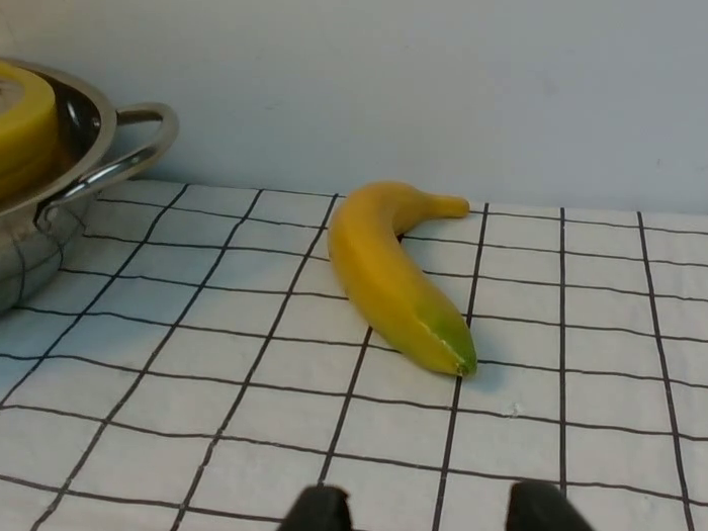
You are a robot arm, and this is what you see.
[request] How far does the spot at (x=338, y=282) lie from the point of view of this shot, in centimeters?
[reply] 49.5 centimeters
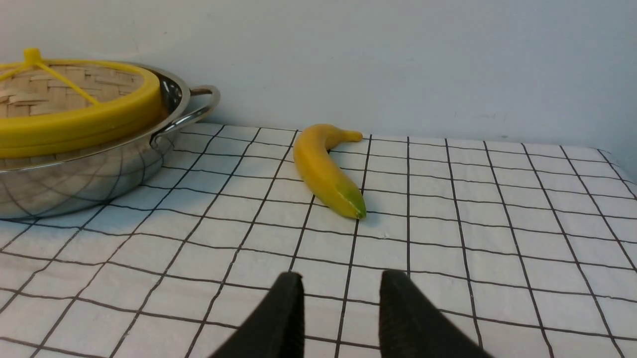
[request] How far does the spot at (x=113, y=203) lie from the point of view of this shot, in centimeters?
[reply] 43.7 centimeters
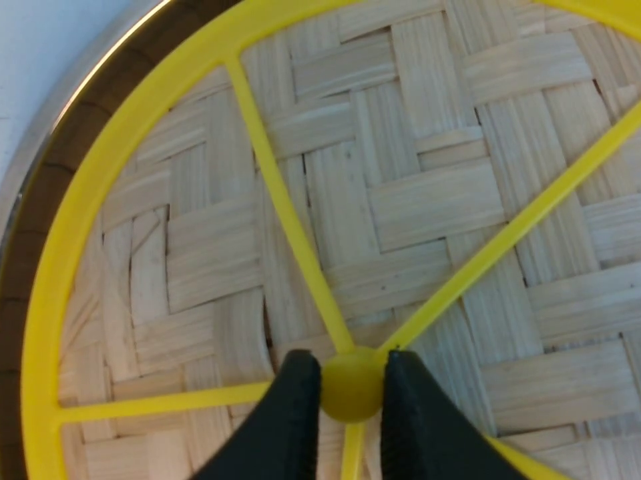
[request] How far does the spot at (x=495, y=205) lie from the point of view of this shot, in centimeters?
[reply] 12.6 centimeters
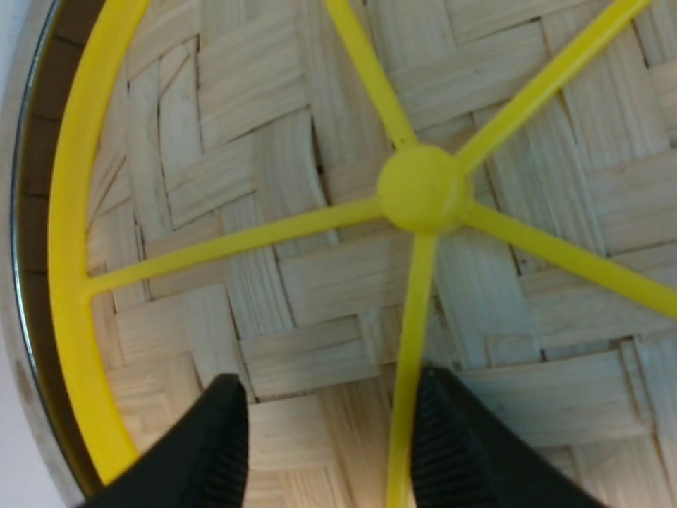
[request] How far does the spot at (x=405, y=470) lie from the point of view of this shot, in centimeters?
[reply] 12.2 centimeters
